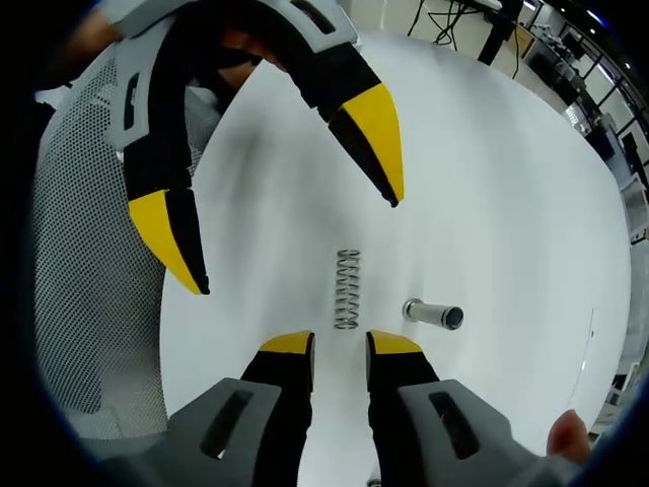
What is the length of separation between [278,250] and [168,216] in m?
0.091

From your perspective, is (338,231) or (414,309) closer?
(414,309)

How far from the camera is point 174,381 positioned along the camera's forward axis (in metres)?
0.121

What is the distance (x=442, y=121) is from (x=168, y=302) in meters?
0.312

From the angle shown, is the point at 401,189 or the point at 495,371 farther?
the point at 495,371

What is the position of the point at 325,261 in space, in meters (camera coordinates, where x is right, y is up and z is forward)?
(-0.005, -0.013, 0.146)

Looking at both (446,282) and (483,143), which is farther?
(483,143)

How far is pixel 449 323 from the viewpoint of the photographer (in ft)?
0.268

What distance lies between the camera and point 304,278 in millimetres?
144

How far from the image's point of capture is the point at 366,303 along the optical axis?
13.9cm

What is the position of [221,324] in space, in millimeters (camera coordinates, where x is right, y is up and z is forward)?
(-81, -61, 135)

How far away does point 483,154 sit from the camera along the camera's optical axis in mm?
170

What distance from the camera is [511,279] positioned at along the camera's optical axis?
5.53 inches

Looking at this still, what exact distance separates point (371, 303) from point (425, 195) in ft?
0.307

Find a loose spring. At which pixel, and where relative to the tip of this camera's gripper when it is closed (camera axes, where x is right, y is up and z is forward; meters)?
[347, 289], offset (0.006, 0.030, 0.015)

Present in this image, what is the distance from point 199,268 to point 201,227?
9.3 centimetres

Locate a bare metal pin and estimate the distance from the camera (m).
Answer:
(435, 316), 0.093 m

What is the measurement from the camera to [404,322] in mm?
136

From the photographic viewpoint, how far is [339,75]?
0.060m
